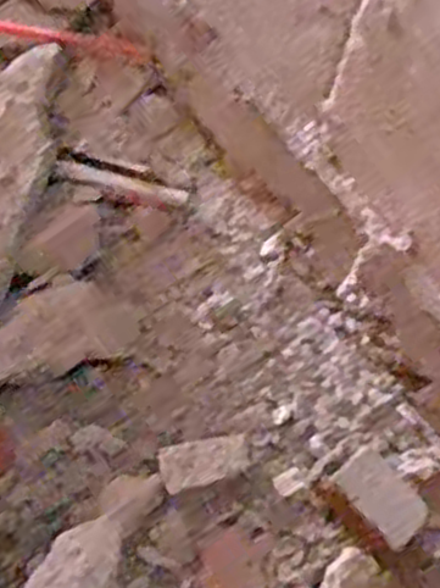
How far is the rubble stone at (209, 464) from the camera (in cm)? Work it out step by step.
Endpoints: (159, 474), (249, 449)
Actual size: about 6.8 cm
Size in pixels = sqrt((249 - 159)^2 + (474 - 449)^2) = 93 px
Focal length: about 900 px
Depth = focal length * actual size / size in pixels = 900 * 6.8 / 93 = 65.8 cm
